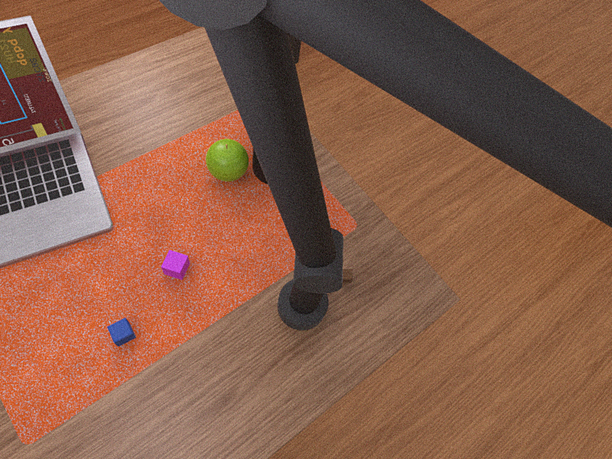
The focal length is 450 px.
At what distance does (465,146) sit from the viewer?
6.819ft

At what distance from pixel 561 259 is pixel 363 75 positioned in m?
1.94

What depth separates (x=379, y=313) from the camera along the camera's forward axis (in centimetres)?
71.6

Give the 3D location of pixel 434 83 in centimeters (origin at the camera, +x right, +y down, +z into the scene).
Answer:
(6.3, -7.1, 21.8)

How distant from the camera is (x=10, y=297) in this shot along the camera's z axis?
65.7cm

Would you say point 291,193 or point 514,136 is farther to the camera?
point 291,193

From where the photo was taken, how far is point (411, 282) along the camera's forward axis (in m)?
0.75

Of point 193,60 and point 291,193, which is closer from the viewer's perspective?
point 291,193

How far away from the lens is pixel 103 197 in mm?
738

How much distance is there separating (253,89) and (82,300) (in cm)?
53.8

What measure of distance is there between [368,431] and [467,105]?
4.733 ft

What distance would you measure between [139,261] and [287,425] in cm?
33.6

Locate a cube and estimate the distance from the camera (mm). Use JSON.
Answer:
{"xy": [121, 332], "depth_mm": 628}

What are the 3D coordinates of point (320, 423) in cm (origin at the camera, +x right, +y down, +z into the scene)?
(4.6, 63.3, 145.8)

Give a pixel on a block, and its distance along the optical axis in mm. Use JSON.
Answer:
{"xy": [175, 265], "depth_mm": 679}

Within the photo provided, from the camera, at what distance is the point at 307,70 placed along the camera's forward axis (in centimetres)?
217.5

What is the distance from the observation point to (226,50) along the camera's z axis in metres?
0.24

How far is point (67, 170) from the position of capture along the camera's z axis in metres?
0.75
